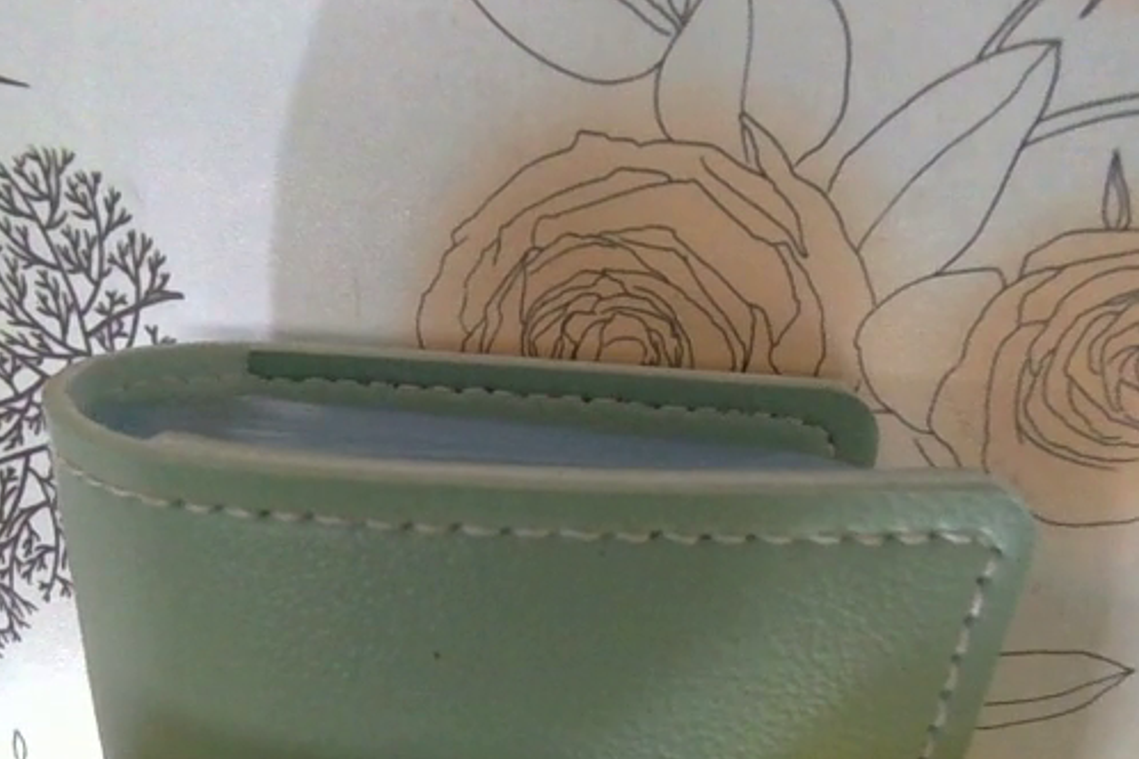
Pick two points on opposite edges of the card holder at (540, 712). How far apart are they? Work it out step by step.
Physical span ~ 6.5 cm
Opposite edges: (94, 696), (984, 696)
Span in pixels = 984 - 94 = 890 px
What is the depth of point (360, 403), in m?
0.087
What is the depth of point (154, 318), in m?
0.089
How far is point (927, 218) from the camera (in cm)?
7.4
